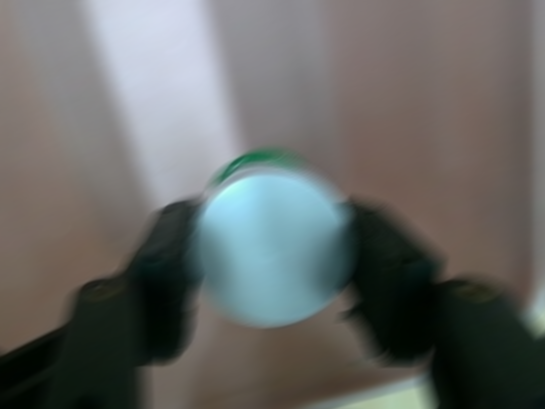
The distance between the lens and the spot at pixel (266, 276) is 7.4 centimetres.
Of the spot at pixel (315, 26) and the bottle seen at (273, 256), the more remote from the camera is the spot at pixel (315, 26).
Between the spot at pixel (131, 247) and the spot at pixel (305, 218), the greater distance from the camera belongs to the spot at pixel (131, 247).
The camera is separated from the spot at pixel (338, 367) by 10.6 centimetres.
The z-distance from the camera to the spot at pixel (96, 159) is 18.7 centimetres.
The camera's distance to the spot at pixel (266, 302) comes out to 7.6 centimetres.
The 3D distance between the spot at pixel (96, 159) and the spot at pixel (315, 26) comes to 13.2 centimetres.
